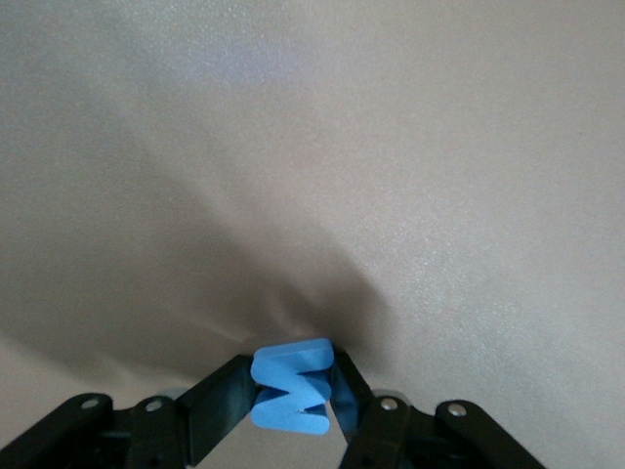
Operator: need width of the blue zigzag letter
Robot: 26 millimetres.
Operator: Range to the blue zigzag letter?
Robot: 138 millimetres.
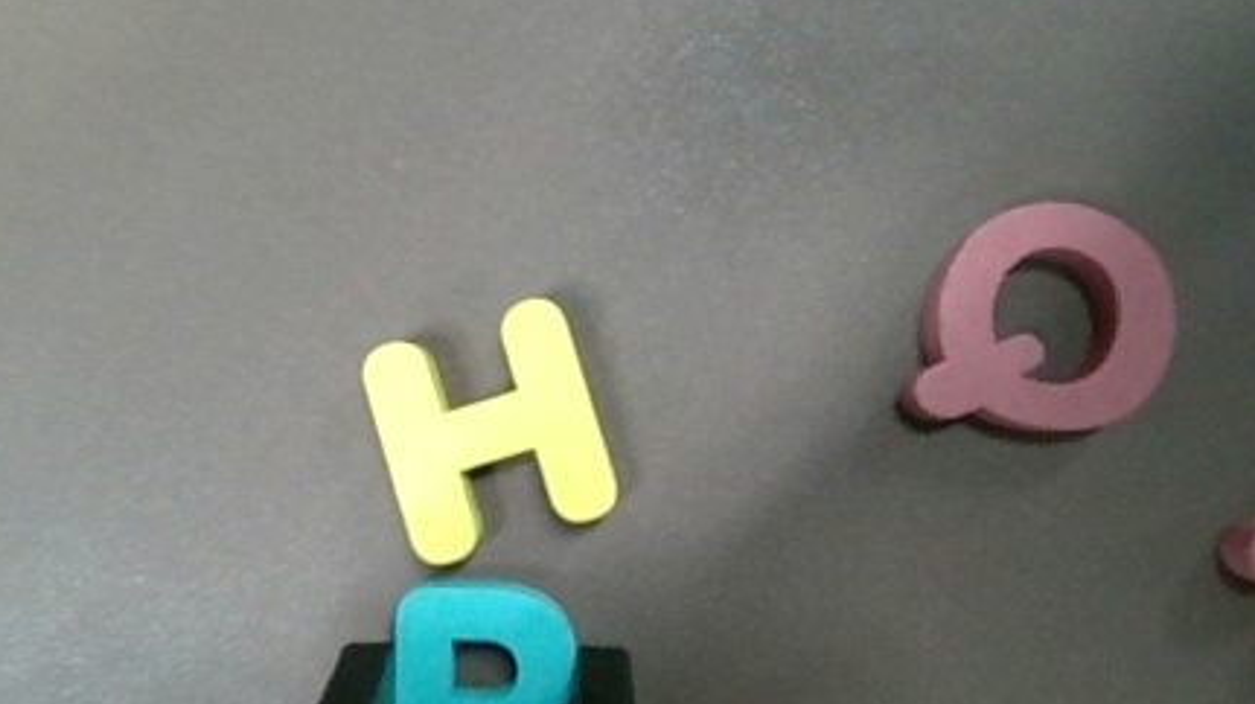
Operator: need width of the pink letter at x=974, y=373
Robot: 33 millimetres.
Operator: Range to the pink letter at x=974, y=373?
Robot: 153 millimetres.
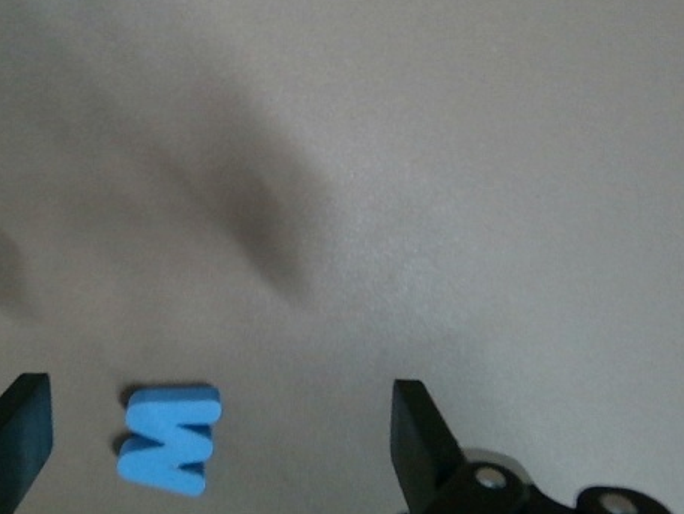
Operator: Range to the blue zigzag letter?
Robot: 195 millimetres.
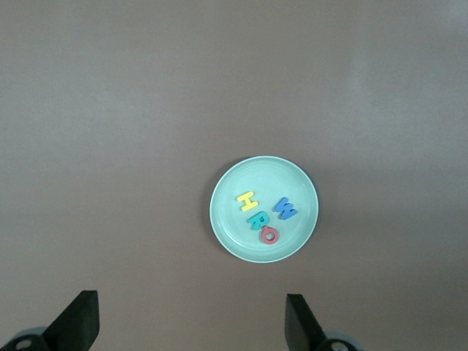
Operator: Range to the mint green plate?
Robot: 596 millimetres.
